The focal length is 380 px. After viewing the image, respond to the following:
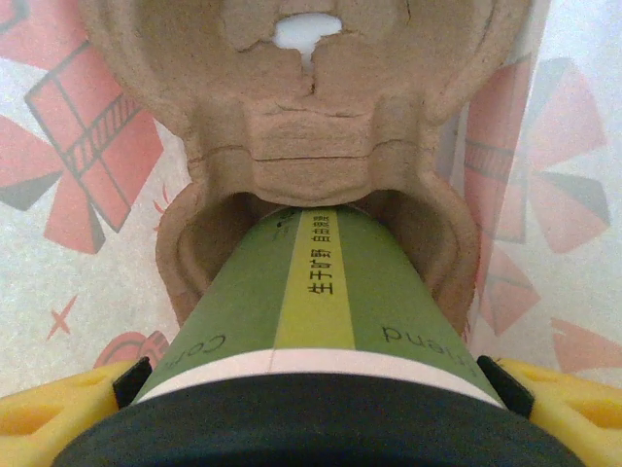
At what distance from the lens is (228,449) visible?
47 millimetres

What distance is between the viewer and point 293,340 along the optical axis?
61mm

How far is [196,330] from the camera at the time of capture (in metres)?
0.073

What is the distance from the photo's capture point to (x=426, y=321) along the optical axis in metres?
0.075

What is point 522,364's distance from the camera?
0.273ft

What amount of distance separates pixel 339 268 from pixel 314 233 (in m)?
0.019

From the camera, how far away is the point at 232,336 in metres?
0.065

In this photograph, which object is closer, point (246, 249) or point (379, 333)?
point (379, 333)

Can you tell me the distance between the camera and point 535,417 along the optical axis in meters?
0.068

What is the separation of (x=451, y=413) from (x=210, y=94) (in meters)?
0.096

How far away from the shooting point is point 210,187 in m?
0.113

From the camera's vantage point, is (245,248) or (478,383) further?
(245,248)

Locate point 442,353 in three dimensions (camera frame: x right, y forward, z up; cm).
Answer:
(2.4, 6.6, -2.1)

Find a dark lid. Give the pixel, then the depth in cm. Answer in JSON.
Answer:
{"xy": [311, 428], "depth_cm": 4.6}

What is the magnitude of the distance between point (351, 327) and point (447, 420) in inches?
0.82

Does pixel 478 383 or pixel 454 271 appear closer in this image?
pixel 478 383

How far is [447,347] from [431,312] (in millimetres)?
12

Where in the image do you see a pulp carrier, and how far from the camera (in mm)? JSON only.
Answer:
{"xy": [311, 117], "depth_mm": 101}

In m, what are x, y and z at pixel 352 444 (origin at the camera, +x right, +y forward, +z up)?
(0.006, 0.046, -0.026)

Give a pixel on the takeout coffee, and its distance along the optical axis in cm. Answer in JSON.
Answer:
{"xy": [311, 293], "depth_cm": 7.5}
